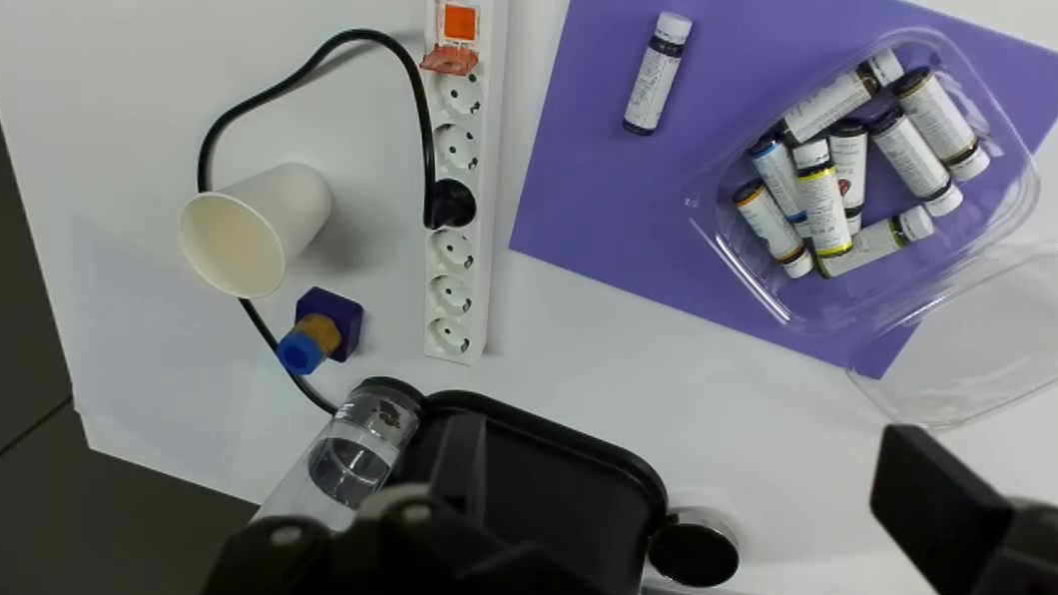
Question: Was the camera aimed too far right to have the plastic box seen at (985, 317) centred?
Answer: No.

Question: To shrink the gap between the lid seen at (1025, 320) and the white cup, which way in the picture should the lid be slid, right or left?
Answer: Left.

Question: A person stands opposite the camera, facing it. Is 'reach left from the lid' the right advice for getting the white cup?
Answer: No.

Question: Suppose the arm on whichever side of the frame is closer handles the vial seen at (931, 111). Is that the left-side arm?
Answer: No.

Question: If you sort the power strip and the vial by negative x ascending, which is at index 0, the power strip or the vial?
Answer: The vial.

